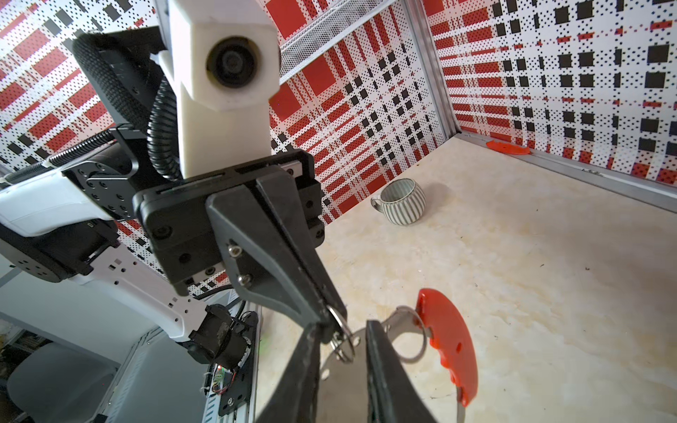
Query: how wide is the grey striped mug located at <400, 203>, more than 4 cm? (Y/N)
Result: Y.
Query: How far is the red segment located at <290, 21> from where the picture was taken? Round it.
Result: Around 56 cm.
